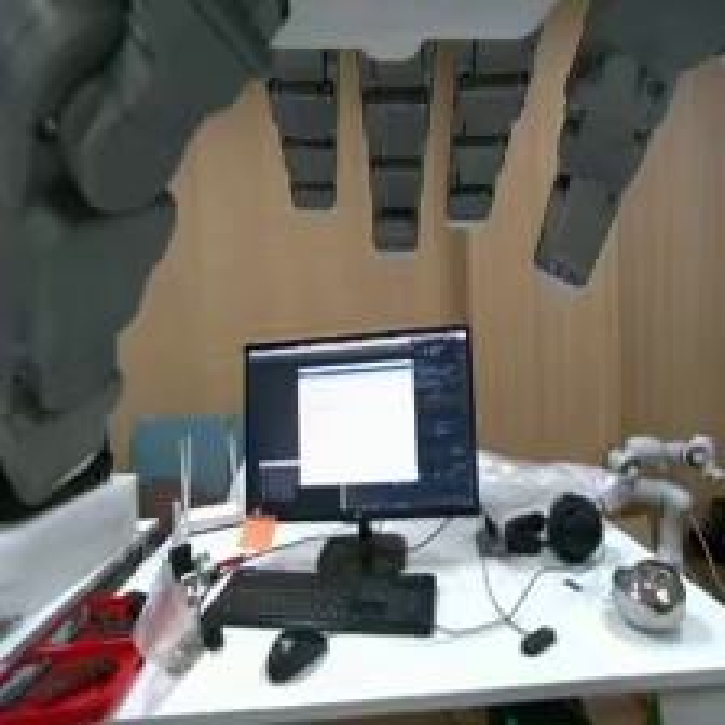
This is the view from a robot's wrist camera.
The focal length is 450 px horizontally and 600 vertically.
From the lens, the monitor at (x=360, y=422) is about 104.3 cm away.
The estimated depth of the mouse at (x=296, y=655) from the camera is 71.0 cm.
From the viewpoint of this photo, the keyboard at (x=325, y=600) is 86.6 cm away.
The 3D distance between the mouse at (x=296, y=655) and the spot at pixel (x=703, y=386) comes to 301.1 cm.
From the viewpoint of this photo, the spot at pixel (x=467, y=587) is 89.9 cm away.
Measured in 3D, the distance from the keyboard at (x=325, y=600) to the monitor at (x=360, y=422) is 30.9 cm.
